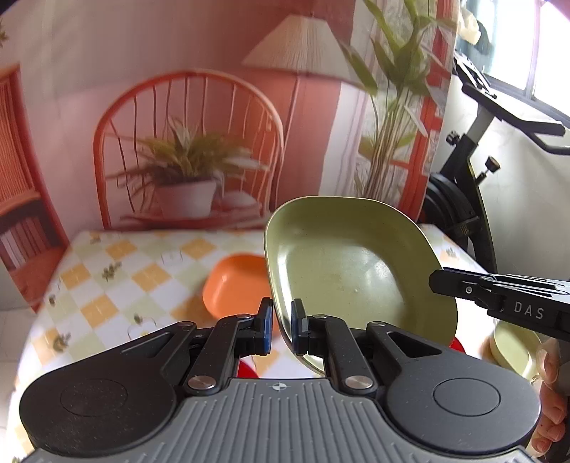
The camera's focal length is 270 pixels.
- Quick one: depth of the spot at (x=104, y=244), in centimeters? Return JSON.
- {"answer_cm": 47}
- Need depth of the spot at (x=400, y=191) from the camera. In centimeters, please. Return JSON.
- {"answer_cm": 75}
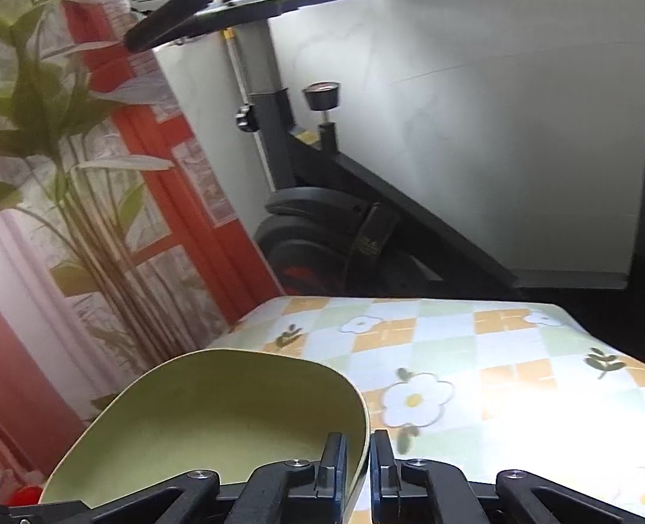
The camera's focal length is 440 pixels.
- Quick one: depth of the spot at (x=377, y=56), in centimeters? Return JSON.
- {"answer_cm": 84}
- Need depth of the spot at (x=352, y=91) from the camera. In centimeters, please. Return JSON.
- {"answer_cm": 92}
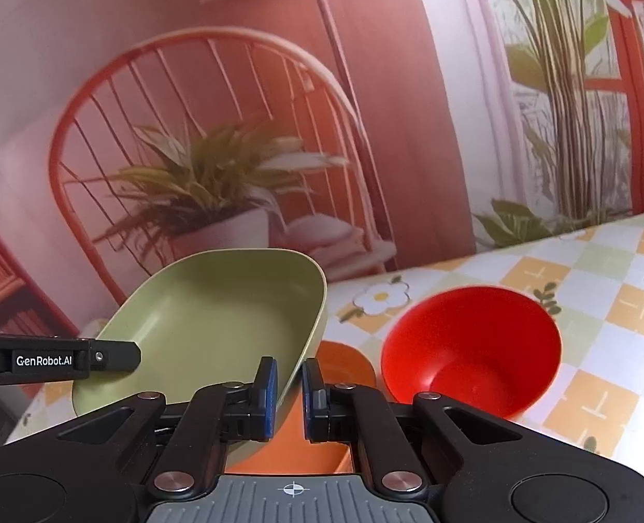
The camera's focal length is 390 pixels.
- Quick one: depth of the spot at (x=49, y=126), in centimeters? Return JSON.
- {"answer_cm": 37}
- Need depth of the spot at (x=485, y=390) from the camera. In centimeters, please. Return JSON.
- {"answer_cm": 25}
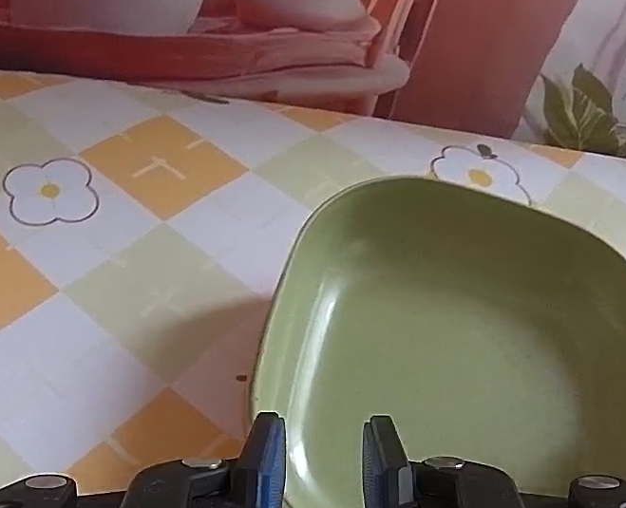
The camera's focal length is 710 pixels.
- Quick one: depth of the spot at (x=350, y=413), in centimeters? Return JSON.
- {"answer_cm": 22}
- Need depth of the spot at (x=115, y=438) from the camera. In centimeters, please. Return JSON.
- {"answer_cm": 22}
